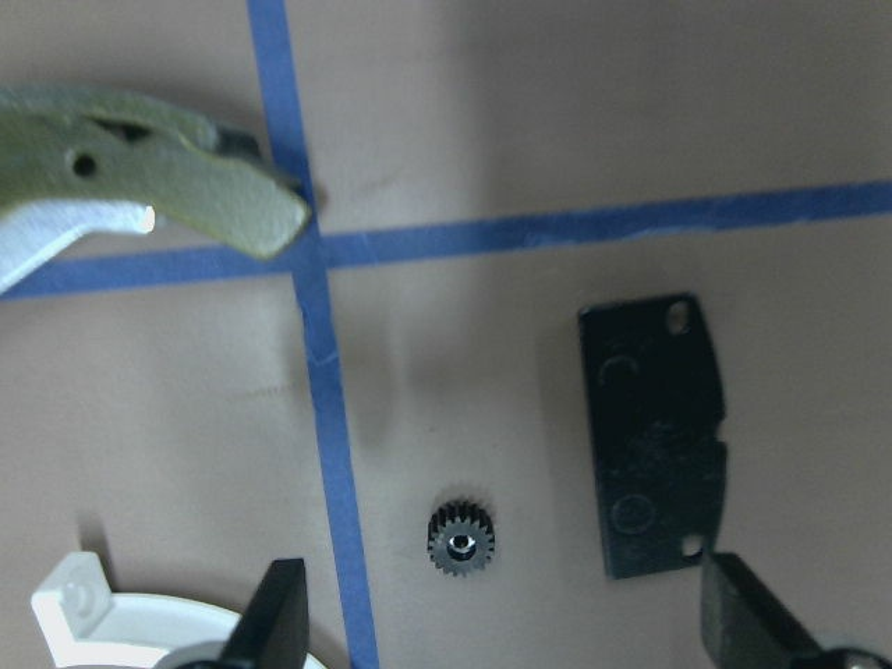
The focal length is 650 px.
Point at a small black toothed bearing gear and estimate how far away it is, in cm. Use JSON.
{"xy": [460, 528], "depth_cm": 20.3}
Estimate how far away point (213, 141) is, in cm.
15.1
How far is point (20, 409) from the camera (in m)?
0.20
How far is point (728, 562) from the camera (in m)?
0.14
